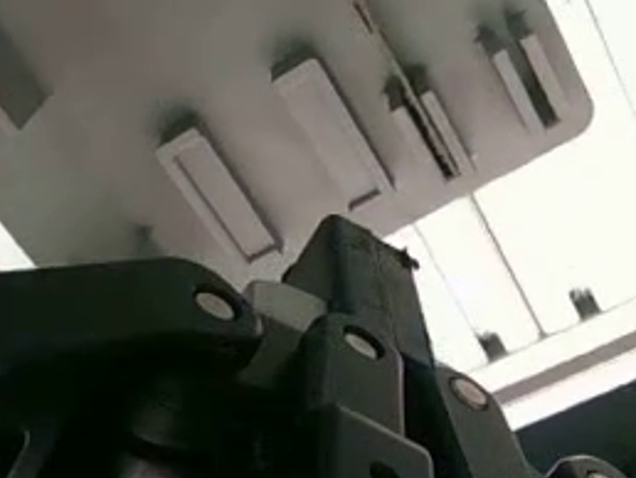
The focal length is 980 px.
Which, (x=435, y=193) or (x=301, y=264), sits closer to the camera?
(x=301, y=264)

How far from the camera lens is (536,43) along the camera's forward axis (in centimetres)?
31.3

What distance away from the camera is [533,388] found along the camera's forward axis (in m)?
0.404

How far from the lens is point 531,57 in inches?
12.41

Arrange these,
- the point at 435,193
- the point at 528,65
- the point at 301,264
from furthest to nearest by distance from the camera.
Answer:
the point at 435,193
the point at 528,65
the point at 301,264

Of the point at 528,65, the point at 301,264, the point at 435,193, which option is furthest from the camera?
the point at 435,193

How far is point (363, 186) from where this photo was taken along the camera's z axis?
1.142 feet

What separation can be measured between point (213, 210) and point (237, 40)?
6.0cm

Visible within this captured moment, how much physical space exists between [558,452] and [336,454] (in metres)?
1.368

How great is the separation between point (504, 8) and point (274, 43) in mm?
76

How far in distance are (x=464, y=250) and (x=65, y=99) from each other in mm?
157

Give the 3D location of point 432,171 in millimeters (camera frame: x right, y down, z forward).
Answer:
(38, -22, 333)

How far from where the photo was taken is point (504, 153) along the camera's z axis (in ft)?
1.157

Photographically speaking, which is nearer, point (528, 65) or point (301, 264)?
point (301, 264)

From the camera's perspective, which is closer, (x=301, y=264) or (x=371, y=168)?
(x=301, y=264)

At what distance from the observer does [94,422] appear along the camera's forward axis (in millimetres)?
107

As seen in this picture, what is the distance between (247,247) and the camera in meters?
0.358

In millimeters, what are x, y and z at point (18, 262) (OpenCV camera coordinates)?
(-117, 9, 380)

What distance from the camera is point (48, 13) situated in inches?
13.03

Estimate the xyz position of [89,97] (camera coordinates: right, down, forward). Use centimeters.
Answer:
(-7.9, -4.9, 34.3)

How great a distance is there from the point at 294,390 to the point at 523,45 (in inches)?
8.84

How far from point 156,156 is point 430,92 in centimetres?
9.6

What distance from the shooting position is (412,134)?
0.328 m
